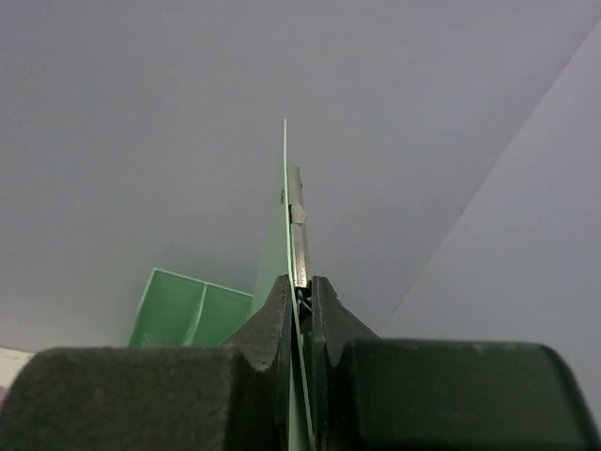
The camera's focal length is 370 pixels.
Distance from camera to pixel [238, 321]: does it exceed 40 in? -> no
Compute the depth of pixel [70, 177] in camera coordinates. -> roughly 50.6 cm
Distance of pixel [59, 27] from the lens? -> roughly 42.3 cm
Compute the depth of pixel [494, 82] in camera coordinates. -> roughly 53.5 cm
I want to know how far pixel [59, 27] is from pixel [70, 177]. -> roughly 18.6 cm
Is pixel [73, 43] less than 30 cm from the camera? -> no
